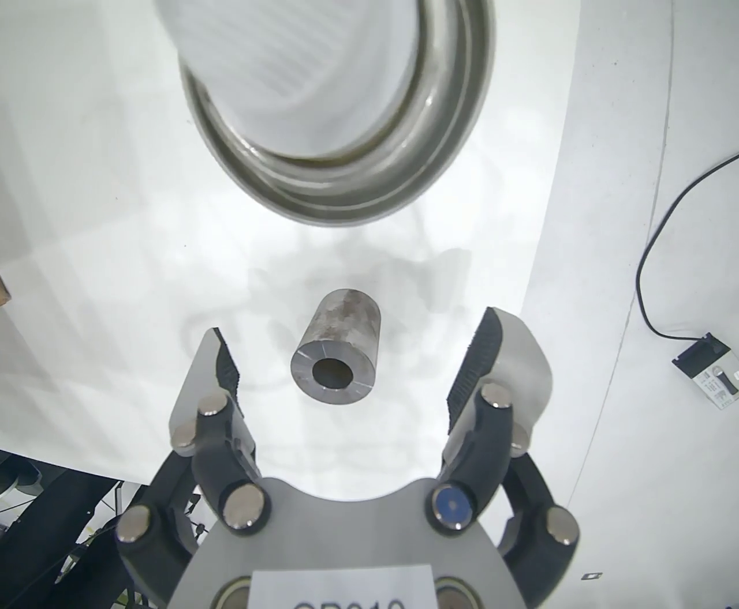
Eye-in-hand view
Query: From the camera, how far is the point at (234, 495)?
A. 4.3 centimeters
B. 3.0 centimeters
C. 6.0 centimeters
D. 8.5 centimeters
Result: C. 6.0 centimeters
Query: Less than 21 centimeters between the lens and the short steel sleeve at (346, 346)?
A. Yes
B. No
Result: A. Yes
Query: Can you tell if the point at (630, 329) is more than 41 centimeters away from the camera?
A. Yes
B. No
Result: A. Yes
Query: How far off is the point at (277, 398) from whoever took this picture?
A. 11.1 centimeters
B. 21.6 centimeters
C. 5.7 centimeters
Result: B. 21.6 centimeters
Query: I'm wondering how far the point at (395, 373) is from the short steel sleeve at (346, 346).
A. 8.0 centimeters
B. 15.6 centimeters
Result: A. 8.0 centimeters
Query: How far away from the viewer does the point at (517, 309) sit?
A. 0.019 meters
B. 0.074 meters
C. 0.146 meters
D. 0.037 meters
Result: C. 0.146 meters
